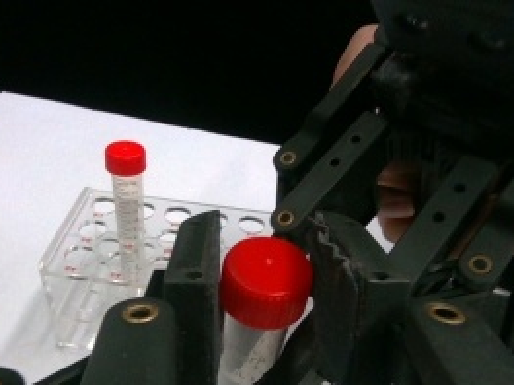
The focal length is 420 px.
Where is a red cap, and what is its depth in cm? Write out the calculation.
Location: (265, 267)
Edges: (256, 327), (274, 238)
Size in the image = sqrt((274 - 256)^2 + (327 - 238)^2) = 91 px
Physical size ≈ 2.0 cm
Depth = focal length * physical size / size in the image = 420 * 2.0 / 91 = 9.2 cm
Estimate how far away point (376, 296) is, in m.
0.071
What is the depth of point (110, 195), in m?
0.283
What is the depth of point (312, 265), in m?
0.094
